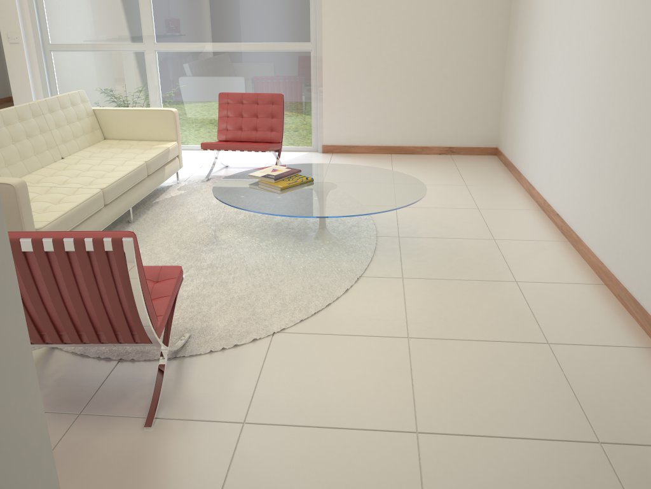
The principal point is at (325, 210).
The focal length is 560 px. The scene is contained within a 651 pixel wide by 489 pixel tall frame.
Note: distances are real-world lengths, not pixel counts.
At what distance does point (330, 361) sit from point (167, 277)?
880mm

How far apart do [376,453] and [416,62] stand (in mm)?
5041

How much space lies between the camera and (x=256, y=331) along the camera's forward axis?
2.95 metres

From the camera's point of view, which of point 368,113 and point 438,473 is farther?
point 368,113

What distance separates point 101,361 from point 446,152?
4893 millimetres

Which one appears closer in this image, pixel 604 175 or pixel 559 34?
pixel 604 175

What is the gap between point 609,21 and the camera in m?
3.49

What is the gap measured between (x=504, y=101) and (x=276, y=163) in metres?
2.67

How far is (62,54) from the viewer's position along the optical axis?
266 inches

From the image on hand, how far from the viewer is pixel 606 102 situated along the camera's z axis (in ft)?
11.5

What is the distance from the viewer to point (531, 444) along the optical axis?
7.12 feet

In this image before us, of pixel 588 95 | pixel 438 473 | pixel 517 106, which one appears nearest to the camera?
pixel 438 473

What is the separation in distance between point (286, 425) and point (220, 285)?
1330 mm

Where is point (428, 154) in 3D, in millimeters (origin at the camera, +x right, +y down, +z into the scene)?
(1227, -674, 6683)

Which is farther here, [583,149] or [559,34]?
[559,34]

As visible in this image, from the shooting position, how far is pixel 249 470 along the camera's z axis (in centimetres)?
205

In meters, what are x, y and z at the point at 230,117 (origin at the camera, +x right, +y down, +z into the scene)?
(-1.00, -0.98, 5.90)

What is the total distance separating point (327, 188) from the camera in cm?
401

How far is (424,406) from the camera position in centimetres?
238

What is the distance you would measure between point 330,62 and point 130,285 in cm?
480

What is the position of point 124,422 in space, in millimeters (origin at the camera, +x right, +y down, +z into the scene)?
(-823, 863, 2302)

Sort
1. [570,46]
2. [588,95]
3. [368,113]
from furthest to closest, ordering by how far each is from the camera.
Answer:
[368,113], [570,46], [588,95]

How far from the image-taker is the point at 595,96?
12.1ft
